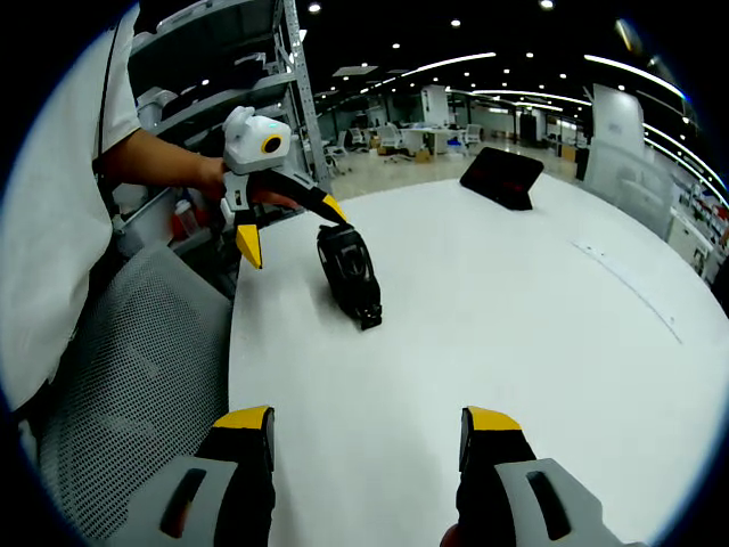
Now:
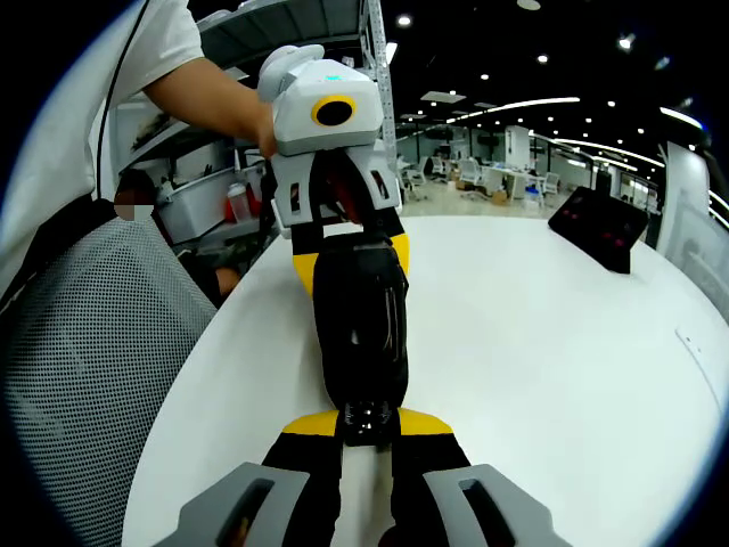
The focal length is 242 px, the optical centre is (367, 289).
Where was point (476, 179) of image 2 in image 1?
[397, 143]
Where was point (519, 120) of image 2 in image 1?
[435, 79]
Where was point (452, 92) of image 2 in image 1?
[364, 65]
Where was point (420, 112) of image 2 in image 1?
[333, 88]
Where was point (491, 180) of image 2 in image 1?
[412, 141]
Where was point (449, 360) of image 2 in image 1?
[399, 282]
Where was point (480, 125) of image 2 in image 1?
[394, 90]
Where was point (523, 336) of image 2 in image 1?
[442, 261]
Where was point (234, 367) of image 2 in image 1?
[270, 326]
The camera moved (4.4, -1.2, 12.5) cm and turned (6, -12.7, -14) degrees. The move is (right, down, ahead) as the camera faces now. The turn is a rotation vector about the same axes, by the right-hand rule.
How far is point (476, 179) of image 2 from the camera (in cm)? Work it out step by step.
In image 1: (397, 143)
Lens distortion: too large to triangulate
Estimated depth ≈ 392.8 cm
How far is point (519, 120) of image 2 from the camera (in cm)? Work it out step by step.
In image 1: (435, 79)
Lens distortion: too large to triangulate
Estimated depth ≈ 370.8 cm
